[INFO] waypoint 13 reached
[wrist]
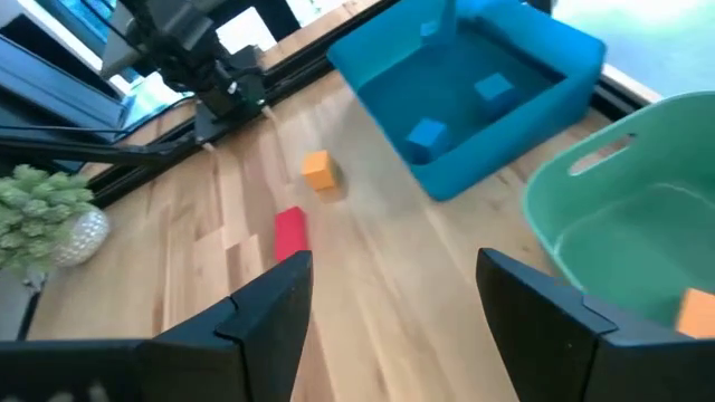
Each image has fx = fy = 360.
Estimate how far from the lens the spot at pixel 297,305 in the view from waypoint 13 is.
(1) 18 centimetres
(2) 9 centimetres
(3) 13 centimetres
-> (2) 9 centimetres
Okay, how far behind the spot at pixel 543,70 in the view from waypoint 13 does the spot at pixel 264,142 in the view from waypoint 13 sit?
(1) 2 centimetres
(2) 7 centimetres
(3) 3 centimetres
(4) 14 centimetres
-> (4) 14 centimetres
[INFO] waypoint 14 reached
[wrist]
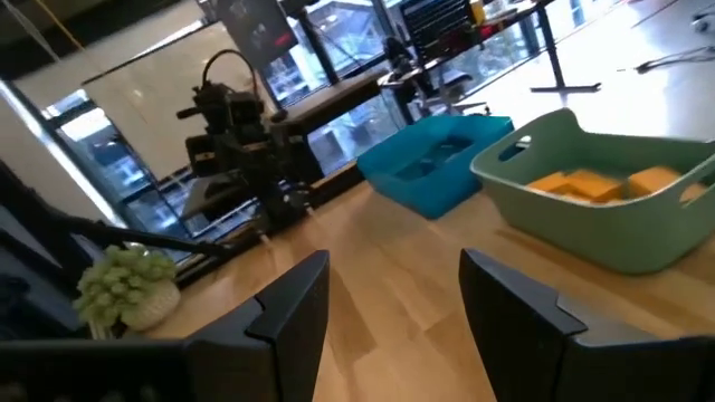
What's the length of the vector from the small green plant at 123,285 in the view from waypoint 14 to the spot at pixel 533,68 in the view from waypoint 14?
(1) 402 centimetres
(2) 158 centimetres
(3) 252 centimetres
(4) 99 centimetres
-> (1) 402 centimetres
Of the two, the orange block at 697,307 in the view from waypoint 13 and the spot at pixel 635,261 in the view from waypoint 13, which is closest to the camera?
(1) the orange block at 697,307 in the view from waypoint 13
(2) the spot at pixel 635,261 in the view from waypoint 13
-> (1) the orange block at 697,307 in the view from waypoint 13
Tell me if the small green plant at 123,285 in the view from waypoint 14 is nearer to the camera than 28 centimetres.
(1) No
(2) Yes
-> (1) No
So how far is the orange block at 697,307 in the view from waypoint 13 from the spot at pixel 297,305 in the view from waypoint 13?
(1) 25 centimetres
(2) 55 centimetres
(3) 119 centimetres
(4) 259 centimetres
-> (1) 25 centimetres
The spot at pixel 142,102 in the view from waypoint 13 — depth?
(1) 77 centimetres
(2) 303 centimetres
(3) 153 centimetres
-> (2) 303 centimetres
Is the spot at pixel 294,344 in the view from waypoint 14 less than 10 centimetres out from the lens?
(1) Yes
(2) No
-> (1) Yes
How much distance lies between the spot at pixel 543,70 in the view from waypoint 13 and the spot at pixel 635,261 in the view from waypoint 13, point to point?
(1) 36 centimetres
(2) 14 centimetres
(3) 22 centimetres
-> (3) 22 centimetres
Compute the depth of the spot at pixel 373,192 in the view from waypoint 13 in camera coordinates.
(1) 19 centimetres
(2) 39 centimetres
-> (2) 39 centimetres
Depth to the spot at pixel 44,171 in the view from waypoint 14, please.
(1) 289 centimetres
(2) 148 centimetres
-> (1) 289 centimetres
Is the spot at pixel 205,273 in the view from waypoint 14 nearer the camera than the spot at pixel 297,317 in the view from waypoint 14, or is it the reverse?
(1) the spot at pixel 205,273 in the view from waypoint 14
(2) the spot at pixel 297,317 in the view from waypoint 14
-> (2) the spot at pixel 297,317 in the view from waypoint 14
